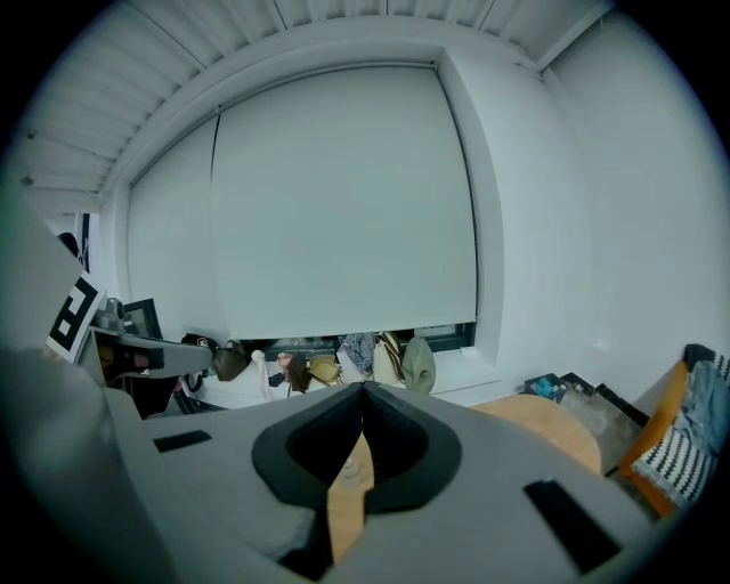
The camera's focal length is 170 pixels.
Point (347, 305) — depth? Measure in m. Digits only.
1.011
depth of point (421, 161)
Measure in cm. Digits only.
86.2
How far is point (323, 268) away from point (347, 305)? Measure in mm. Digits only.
255
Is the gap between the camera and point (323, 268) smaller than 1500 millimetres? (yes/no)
Yes
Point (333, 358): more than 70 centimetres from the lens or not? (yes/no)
Yes
